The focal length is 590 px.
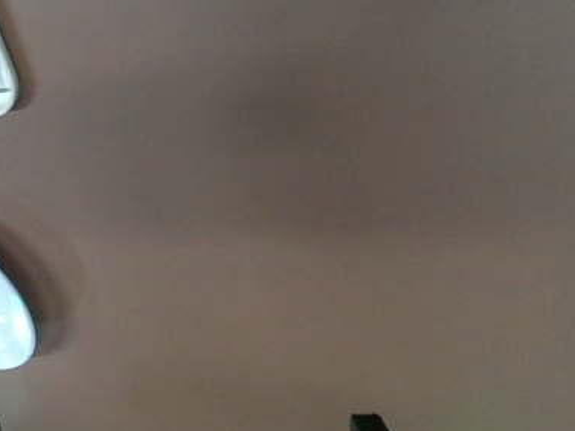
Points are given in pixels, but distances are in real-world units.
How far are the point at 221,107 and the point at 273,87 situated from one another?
0.04m

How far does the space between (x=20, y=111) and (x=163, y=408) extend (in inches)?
14.60

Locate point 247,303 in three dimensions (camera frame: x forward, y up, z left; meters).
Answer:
(0.523, -0.078, 0.036)

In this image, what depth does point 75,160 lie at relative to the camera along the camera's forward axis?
48.7cm

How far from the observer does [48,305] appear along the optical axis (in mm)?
620

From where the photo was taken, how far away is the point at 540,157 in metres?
0.37

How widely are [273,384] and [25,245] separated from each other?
0.935ft

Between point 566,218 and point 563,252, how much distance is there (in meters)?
0.03

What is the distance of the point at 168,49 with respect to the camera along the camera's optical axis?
15.84 inches

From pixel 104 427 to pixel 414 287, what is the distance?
47.8 cm

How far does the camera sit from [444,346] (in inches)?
18.95

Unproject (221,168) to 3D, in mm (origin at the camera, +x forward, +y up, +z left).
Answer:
(447, 36, 50)

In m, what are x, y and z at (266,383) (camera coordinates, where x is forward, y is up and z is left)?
(0.578, -0.163, 0.022)

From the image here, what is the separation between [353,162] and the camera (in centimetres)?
41.2

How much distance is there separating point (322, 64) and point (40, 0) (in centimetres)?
21.2

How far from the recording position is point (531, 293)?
42.9 centimetres

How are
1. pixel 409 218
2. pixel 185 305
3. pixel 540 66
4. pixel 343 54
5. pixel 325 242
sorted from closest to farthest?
pixel 540 66 < pixel 343 54 < pixel 409 218 < pixel 325 242 < pixel 185 305

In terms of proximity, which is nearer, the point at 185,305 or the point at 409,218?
the point at 409,218

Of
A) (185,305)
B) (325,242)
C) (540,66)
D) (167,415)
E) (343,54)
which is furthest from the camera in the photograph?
(167,415)

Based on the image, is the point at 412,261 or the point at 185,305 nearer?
the point at 412,261

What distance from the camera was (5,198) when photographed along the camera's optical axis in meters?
0.54

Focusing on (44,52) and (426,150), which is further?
(44,52)

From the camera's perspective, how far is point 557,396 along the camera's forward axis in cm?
47.5
